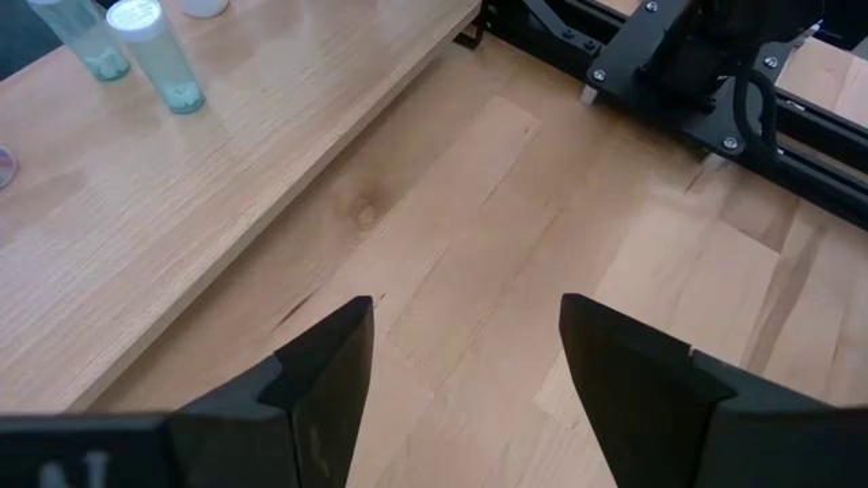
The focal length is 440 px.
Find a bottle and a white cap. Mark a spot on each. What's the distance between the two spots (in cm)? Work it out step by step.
Bottle: at (167, 75), depth ≈ 24.5 cm
White cap: at (133, 31), depth ≈ 21.6 cm
Offset across the image ≈ 1.1 cm
Depth offset = 24.5 - 21.6 = 2.9 cm
Distance = √(offset across the image² + depth offset²) = √(1.1² + 2.9²) = 3.1 cm
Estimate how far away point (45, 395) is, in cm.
19.5
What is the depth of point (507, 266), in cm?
28.8
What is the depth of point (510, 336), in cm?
26.7
